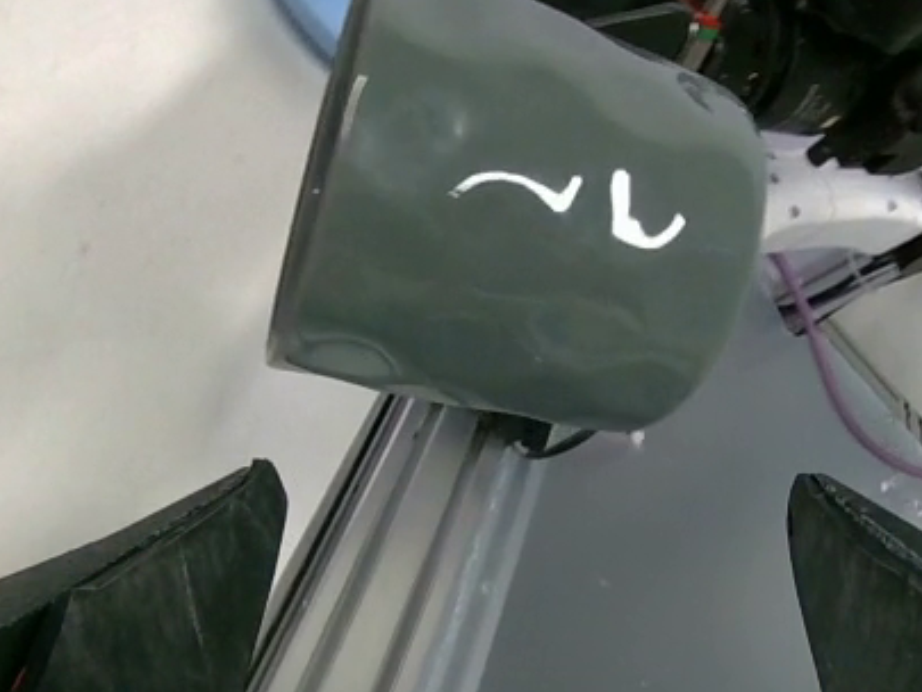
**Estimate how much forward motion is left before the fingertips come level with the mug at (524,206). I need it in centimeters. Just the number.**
4

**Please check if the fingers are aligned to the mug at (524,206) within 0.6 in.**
No.

